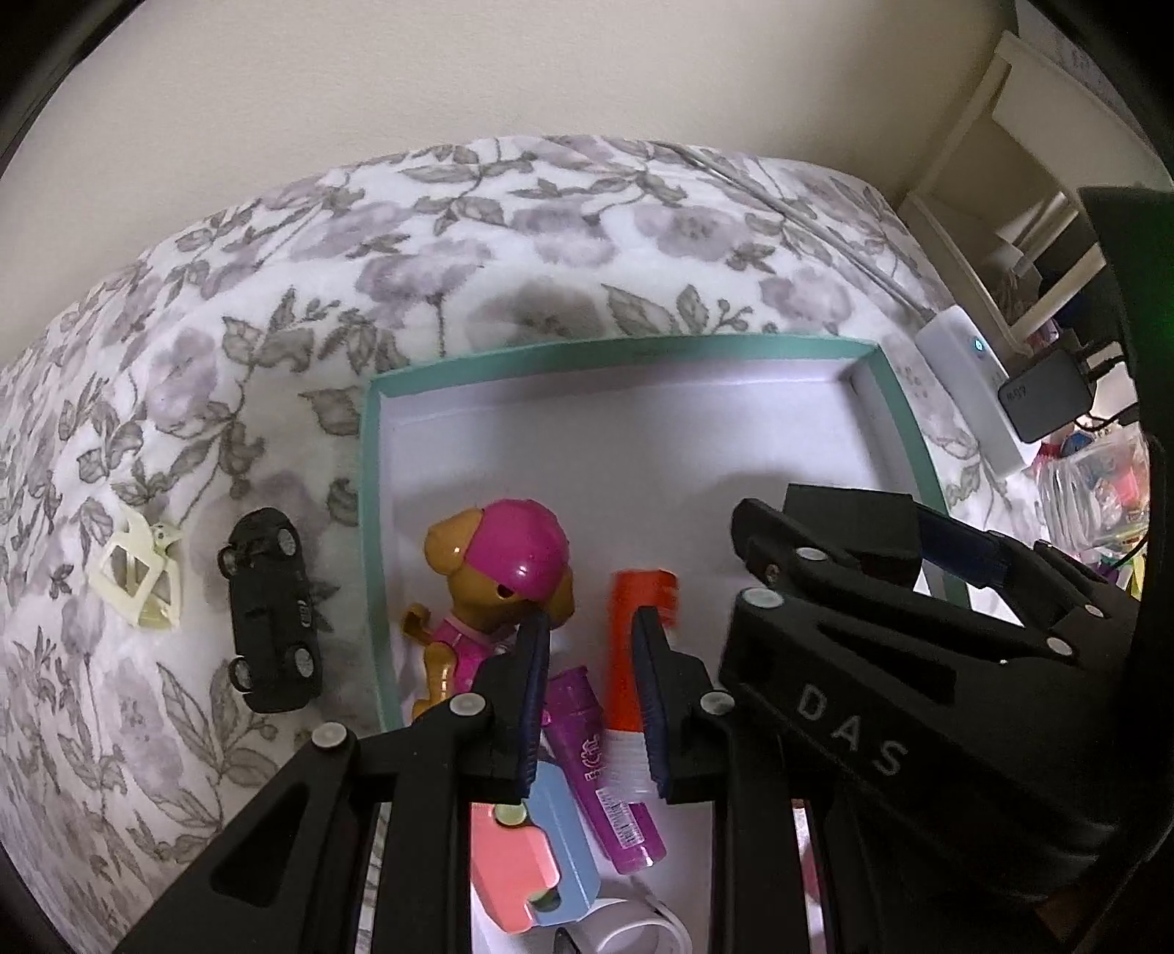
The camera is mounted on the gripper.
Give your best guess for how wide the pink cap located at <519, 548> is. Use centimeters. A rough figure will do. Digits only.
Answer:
3
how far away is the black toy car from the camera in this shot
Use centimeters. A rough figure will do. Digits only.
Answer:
12
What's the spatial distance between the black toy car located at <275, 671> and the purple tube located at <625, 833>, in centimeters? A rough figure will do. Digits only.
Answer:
13
